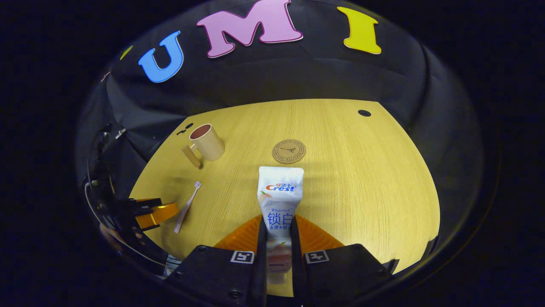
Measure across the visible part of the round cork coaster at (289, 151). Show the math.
Actual size ≈ 9.0 cm
Opposite edges: (272, 151), (305, 151)
Size in pixels = 305 − 272 = 33 px
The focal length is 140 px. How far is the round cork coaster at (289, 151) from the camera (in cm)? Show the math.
Depth = focal length × actual size ÷ size in pixels = 140 × 9.0 ÷ 33 = 38.2 cm
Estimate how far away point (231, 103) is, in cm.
62.0
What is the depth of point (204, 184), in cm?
33.6
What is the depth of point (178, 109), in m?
0.632
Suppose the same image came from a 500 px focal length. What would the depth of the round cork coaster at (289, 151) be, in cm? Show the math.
Depth = focal length × actual size ÷ size in pixels = 500 × 9.0 ÷ 33 = 136.4 cm
